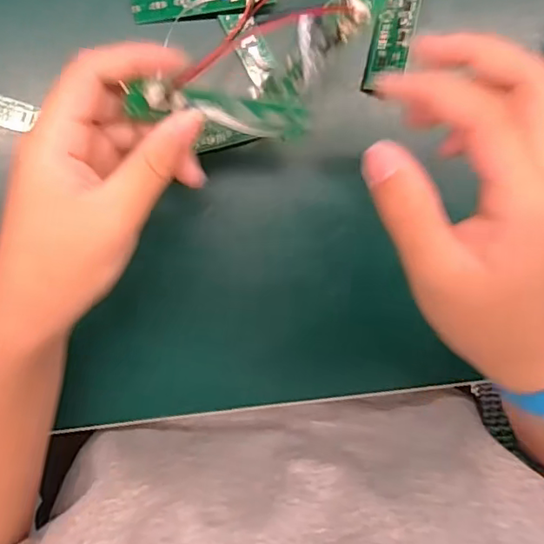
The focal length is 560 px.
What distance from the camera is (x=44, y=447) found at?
0.29m

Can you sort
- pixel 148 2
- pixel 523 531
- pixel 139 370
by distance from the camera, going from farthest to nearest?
1. pixel 139 370
2. pixel 148 2
3. pixel 523 531

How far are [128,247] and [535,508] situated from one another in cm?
20.1

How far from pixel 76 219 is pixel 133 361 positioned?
0.14 metres

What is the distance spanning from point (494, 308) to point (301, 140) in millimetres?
153

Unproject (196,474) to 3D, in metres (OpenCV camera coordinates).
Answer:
(-0.036, 0.091, 0.270)

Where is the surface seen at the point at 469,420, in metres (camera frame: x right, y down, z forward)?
(0.100, 0.074, 0.313)

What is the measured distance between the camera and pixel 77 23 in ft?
1.05

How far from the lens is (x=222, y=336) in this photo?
1.118 feet

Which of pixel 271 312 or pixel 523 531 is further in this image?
pixel 271 312

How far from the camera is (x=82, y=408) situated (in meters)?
0.32

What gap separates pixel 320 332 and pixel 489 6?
0.22 m

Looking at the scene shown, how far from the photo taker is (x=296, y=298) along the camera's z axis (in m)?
0.34

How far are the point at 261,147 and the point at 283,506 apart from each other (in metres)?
0.18

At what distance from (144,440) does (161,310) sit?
0.07 m

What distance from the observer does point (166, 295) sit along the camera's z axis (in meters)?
0.33

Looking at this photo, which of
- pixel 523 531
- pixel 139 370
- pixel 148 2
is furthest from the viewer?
pixel 139 370

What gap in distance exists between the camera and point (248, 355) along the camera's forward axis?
34.4 cm

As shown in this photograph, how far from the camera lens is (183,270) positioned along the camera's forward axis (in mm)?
332

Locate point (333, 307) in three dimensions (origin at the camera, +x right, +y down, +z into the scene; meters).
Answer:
(0.035, 0.019, 0.340)

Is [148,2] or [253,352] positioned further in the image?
[253,352]

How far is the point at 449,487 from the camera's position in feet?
0.87

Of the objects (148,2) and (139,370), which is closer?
(148,2)
